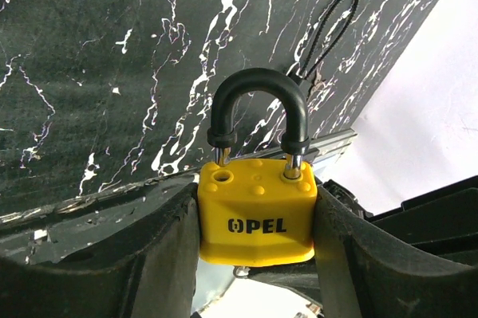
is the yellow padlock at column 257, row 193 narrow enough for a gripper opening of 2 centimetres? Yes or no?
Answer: No
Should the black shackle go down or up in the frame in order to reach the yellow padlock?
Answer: down
